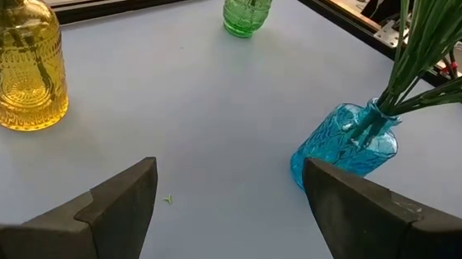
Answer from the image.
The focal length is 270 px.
how much to move the arm left or right and up or down so it lines up with the yellow vase
Reply in plain English.
=> To face the yellow vase head-on, the hand should translate 14.8 cm to the left and 3.7 cm up.
With 20 cm more along my pointing direction, would I still be short of the yellow vase?
=> no
